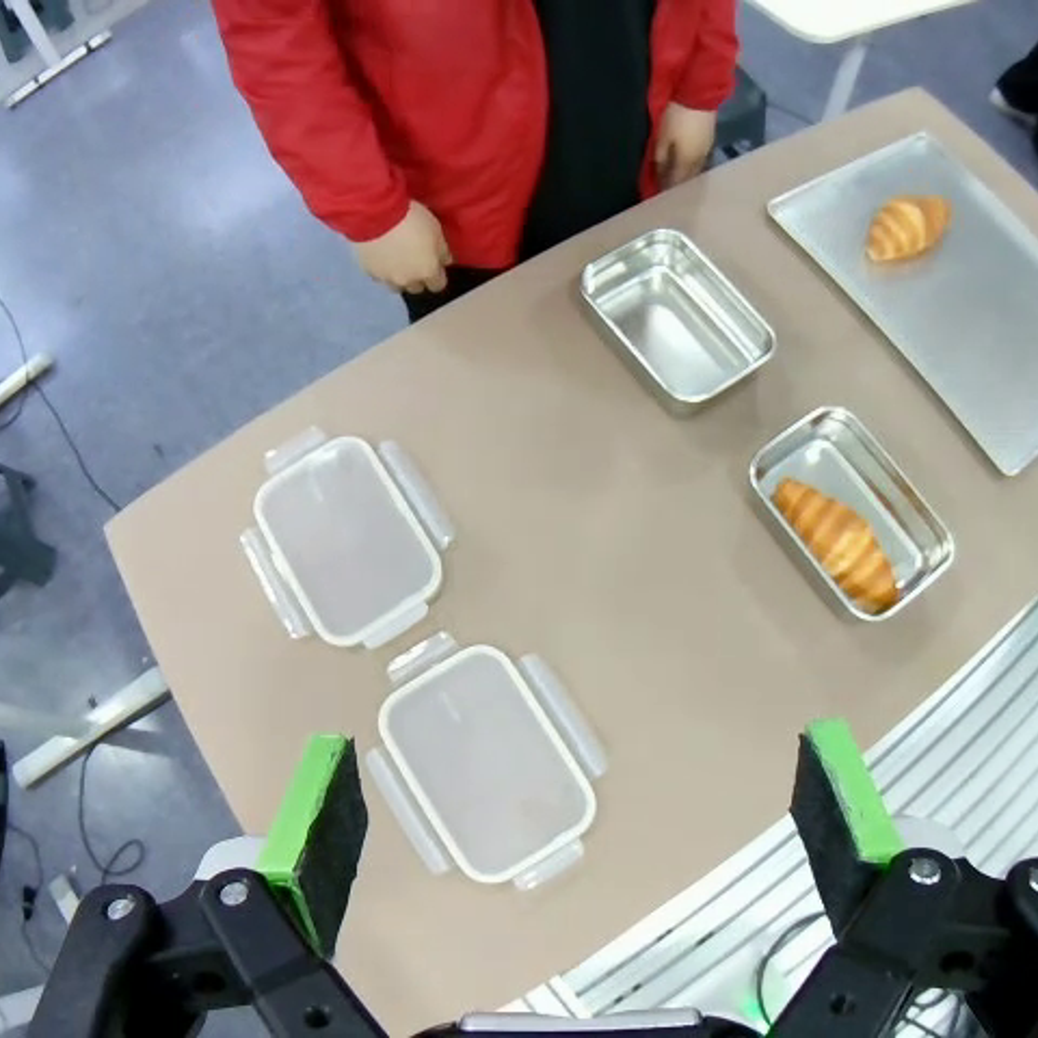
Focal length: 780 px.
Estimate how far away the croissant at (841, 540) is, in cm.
72.5
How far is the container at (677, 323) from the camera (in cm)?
78.9
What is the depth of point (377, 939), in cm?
59.7
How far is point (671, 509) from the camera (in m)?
0.722
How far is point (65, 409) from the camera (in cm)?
174.4
